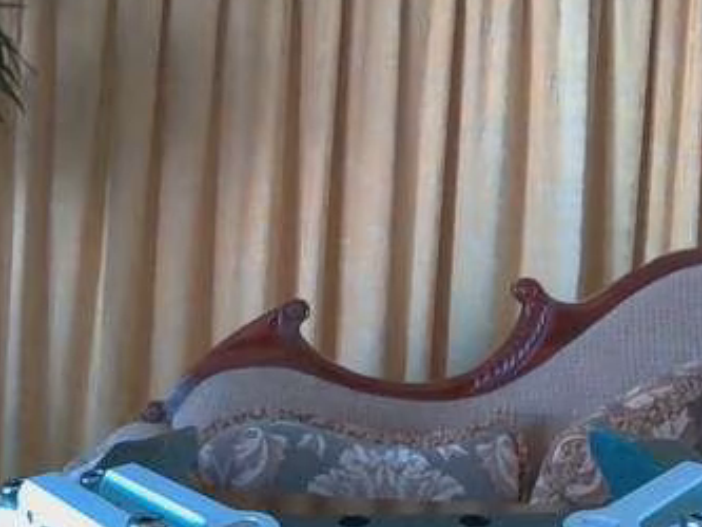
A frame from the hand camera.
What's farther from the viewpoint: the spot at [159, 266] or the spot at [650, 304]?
the spot at [159, 266]
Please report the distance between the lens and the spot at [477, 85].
8.2 feet
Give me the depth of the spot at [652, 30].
8.4 feet
